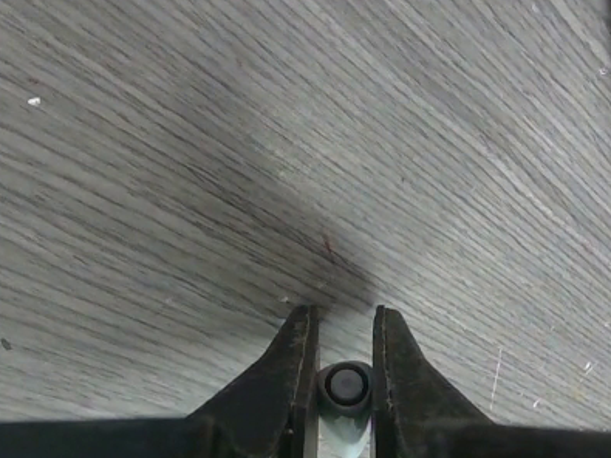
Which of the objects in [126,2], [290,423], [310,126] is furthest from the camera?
[310,126]

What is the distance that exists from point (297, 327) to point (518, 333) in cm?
8.6

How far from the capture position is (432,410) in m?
0.083

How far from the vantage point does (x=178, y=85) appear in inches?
4.59

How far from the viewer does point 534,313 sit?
0.584 feet

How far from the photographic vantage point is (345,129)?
0.132m

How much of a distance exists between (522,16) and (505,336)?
0.303 ft

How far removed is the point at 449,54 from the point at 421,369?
0.070 m

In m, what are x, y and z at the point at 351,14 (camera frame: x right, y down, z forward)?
(0.009, -0.042, 0.121)

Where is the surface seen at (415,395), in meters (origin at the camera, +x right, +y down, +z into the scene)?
(0.017, 0.025, 0.089)

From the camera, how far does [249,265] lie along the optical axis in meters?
0.138

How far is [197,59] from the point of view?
0.115 m

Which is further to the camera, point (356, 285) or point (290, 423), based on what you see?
point (356, 285)

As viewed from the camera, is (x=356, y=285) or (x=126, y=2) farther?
(x=356, y=285)

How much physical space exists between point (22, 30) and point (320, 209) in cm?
6.7

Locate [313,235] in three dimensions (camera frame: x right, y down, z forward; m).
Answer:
(0.002, 0.002, 0.141)

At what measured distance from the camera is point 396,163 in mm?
139

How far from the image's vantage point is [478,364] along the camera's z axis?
0.180m

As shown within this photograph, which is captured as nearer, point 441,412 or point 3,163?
point 441,412

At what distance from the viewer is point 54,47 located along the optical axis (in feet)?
0.352

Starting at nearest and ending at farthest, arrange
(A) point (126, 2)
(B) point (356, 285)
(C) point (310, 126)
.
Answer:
1. (A) point (126, 2)
2. (C) point (310, 126)
3. (B) point (356, 285)

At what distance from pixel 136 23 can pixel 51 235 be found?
0.044m
